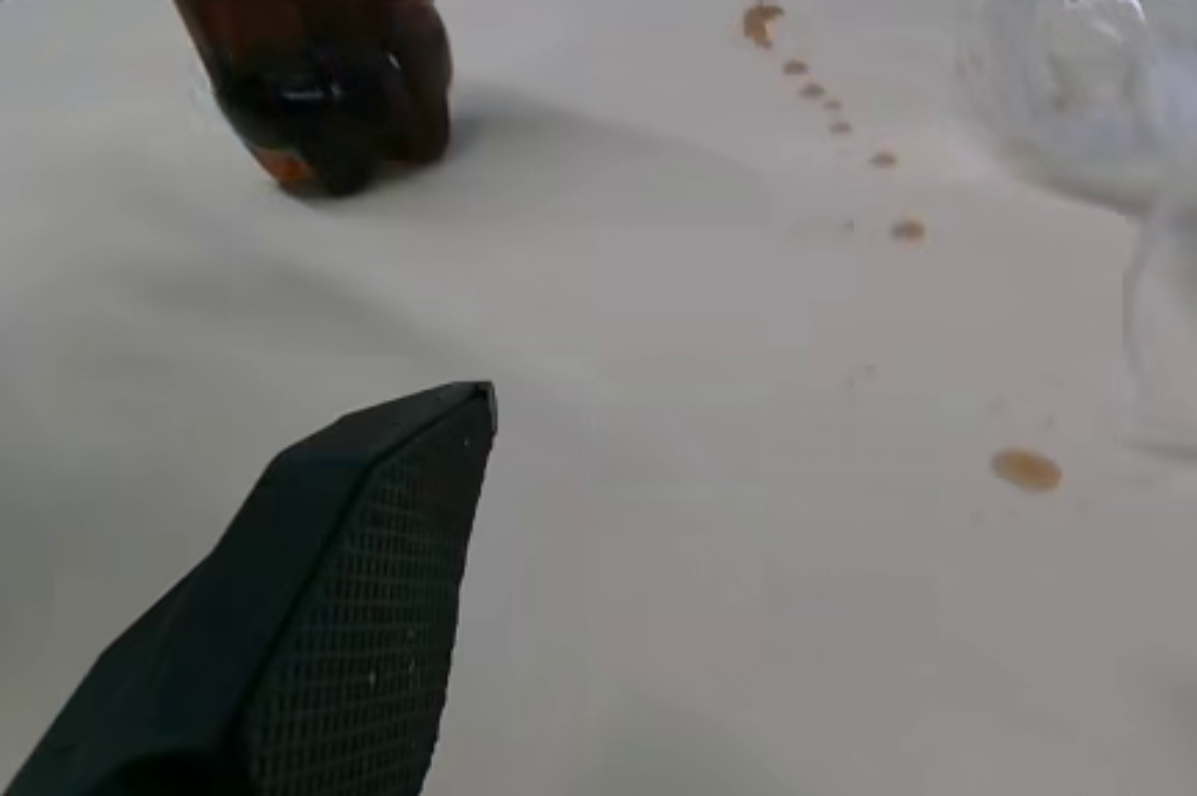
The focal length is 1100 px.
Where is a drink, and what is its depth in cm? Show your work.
Position in the image: (310, 20)
Endpoints: (212, 78), (444, 26)
Size in pixels = √((444 - 212)² + (78 - 26)²) = 238 px
Real size ≈ 6.1 cm
Depth = focal length · real size / size in pixels = 1100 · 6.1 / 238 = 28.2 cm
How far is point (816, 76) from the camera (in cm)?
32.6
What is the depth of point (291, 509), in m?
0.070
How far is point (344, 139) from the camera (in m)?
0.291
